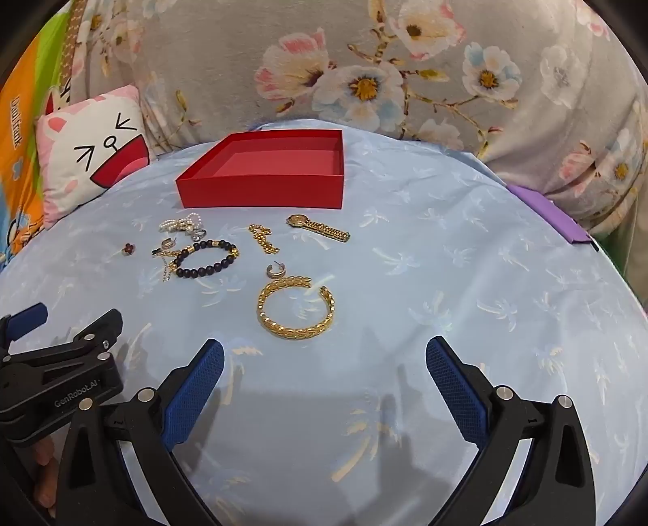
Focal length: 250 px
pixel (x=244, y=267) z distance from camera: 23.0 cm
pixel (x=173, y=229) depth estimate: 27.9 cm
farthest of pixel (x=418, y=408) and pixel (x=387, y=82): Pixel (x=387, y=82)
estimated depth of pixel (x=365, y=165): 45.6 cm
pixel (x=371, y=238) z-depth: 27.9 cm
